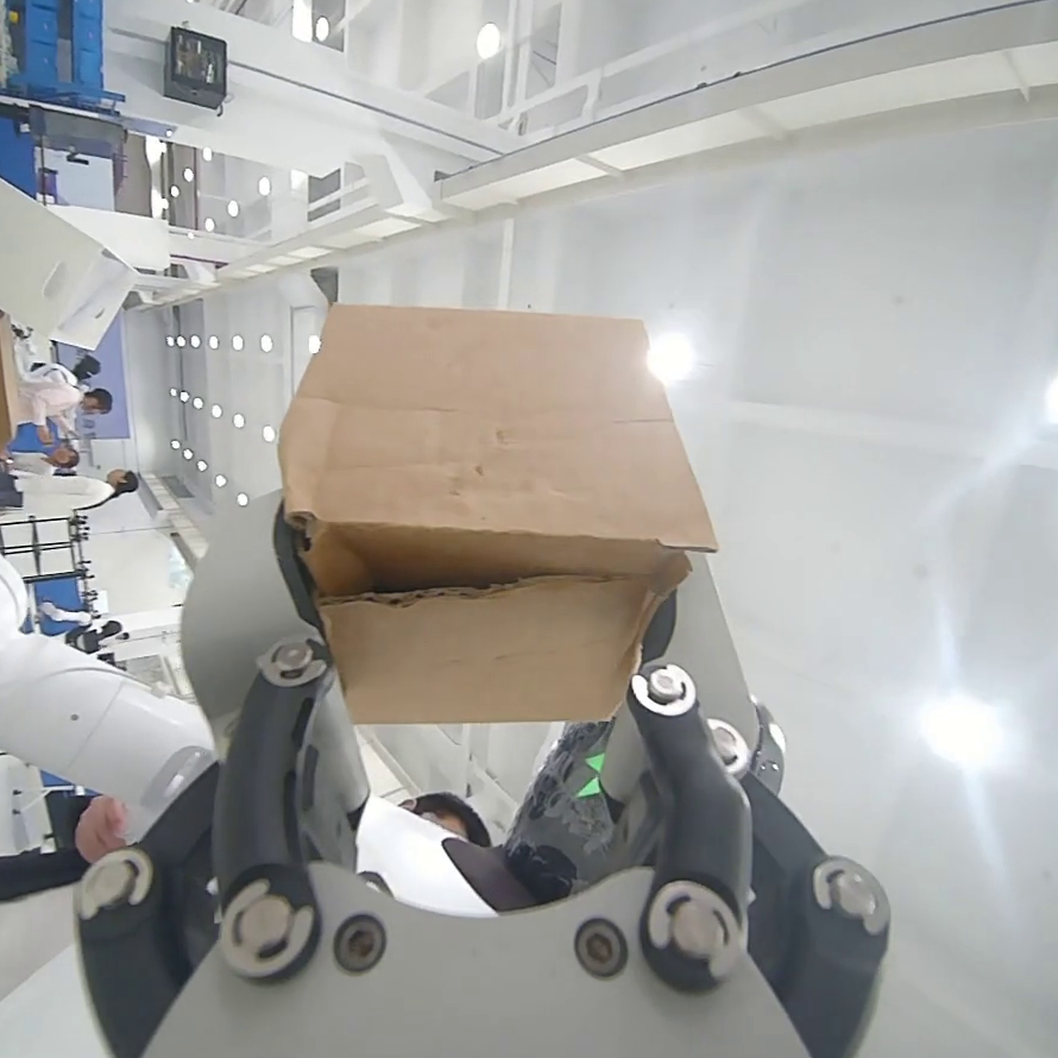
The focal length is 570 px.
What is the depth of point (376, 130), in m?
6.547
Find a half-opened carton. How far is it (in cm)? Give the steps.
Location: (491, 495)
Edges: (286, 515), (704, 510)
Size in pixels = √((704 − 286)² + (515 − 510)²) = 418 px
Real size ≈ 7.5 cm
Distance from the camera = focal length × real size ÷ size in pixels = 570 × 7.5 ÷ 418 = 10.2 cm
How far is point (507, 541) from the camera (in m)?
0.101
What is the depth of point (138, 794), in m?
0.448
